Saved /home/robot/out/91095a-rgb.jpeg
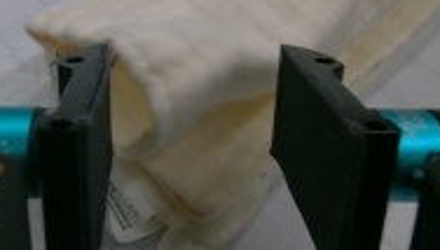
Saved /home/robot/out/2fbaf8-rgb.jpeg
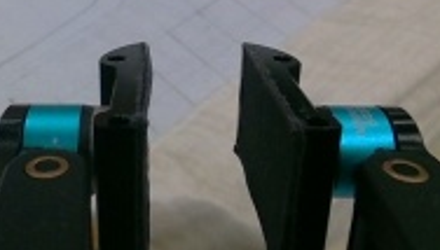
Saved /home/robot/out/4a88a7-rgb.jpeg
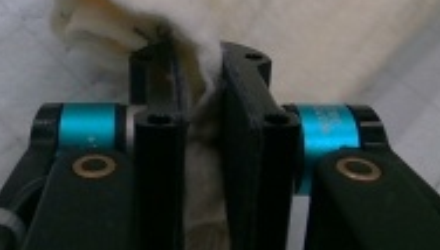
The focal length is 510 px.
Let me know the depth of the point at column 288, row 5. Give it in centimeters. Approx. 12.3cm
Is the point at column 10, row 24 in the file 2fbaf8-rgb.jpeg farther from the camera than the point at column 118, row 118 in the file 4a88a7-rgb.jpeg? Yep
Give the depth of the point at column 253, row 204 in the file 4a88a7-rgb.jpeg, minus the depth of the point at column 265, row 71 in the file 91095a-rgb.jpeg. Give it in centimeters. -3.6cm
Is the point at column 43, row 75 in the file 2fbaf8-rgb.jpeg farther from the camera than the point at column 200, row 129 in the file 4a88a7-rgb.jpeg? Yep
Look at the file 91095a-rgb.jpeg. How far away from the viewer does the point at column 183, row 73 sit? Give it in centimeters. Approx. 10.6cm
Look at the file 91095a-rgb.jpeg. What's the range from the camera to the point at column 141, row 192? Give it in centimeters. Approx. 11.4cm
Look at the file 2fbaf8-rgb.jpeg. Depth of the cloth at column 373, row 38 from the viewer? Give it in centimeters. Approx. 22.9cm
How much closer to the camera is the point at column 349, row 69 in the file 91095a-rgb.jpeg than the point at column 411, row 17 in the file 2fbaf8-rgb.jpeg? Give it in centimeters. 7.2cm
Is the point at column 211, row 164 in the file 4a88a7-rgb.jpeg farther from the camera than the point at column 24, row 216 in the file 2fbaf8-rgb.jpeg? Yep
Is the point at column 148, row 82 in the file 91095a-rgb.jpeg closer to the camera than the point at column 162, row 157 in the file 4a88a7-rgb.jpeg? Nope
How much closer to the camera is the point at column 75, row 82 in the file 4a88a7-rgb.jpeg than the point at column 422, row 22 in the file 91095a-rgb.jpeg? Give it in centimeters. 8.0cm
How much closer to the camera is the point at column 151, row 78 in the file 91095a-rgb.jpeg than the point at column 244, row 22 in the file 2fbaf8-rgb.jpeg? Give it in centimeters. 13.3cm
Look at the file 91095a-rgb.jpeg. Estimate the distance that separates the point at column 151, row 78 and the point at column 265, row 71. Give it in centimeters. Approx. 2.9cm
